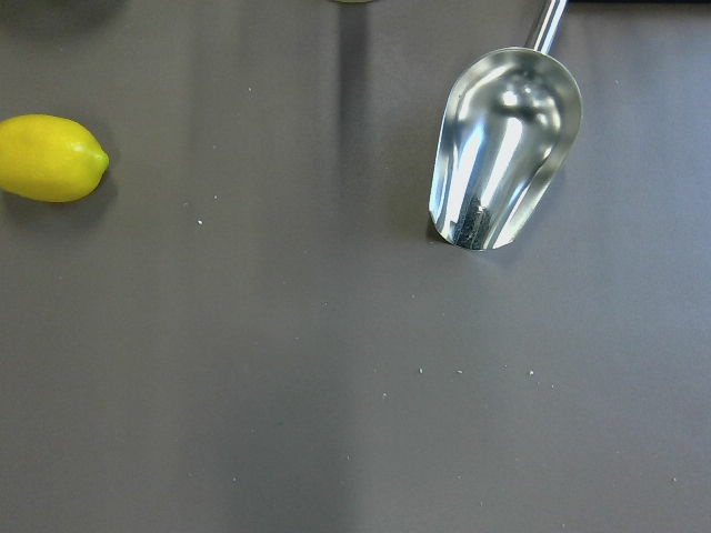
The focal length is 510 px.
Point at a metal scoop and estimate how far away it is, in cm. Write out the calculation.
Pixel: (514, 106)
Endpoints: (451, 93), (568, 152)
Size in the image = √((568 − 451)² + (152 − 93)²) = 131 px
Physical size ≈ 9.6 cm
Distance = focal length × physical size / size in the image = 510 × 9.6 / 131 = 37.4 cm
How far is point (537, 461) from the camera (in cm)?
36.6
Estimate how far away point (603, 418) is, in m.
0.370
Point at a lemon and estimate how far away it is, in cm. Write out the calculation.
Pixel: (52, 160)
Endpoints: (54, 117), (54, 201)
Size in the image = 201 − 117 = 84 px
Physical size ≈ 6.1 cm
Distance = focal length × physical size / size in the image = 510 × 6.1 / 84 = 37.0 cm
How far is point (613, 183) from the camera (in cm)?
40.0
